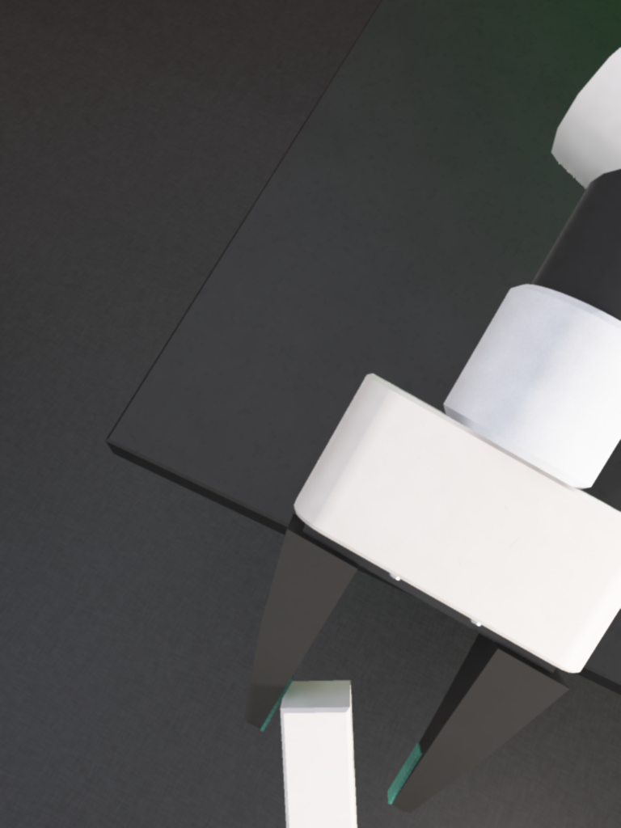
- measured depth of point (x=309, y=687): 30.0 centimetres.
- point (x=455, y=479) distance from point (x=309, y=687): 10.9 centimetres.
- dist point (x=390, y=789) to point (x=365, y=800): 89.5 centimetres.
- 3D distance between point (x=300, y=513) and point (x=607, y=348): 12.1 centimetres.
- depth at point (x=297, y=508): 27.6 centimetres.
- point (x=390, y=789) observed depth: 29.7 centimetres.
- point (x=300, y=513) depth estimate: 27.3 centimetres.
